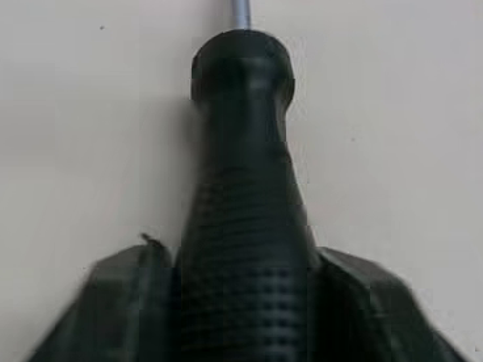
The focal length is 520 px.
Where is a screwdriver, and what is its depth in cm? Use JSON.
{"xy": [247, 260], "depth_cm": 8.0}
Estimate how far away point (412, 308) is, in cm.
6.7
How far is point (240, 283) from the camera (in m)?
0.08
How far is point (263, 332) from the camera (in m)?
0.07
